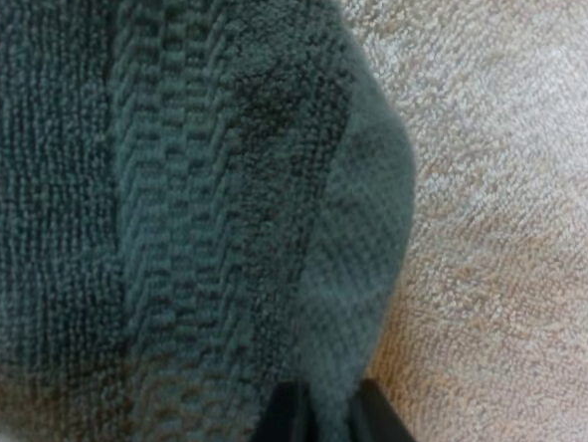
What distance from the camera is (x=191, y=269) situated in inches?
5.75

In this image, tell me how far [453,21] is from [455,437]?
0.441 feet

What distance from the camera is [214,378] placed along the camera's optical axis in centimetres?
15.2

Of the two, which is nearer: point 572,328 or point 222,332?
point 222,332

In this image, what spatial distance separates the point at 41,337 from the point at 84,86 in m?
0.059

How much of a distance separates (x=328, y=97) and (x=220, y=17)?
3.1cm

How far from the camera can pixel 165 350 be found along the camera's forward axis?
0.490 feet

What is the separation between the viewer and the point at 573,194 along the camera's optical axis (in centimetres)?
19.8

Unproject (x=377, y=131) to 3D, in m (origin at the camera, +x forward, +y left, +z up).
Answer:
(0.150, -0.021, 0.022)

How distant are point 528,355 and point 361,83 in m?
0.118

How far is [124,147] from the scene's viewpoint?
5.63 inches

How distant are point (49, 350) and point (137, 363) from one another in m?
0.021

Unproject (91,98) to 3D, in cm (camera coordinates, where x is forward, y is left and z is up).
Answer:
(14.1, 4.7, 2.8)

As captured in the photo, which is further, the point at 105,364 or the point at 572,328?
the point at 572,328

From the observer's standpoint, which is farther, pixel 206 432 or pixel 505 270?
pixel 505 270

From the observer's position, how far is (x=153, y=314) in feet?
0.483

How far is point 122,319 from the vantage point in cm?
14.7

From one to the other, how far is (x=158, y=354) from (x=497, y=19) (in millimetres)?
136

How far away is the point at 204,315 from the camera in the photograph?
0.486 ft

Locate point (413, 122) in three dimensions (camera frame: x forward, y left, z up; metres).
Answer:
(0.171, -0.034, 0.028)

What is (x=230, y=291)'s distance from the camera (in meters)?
0.147
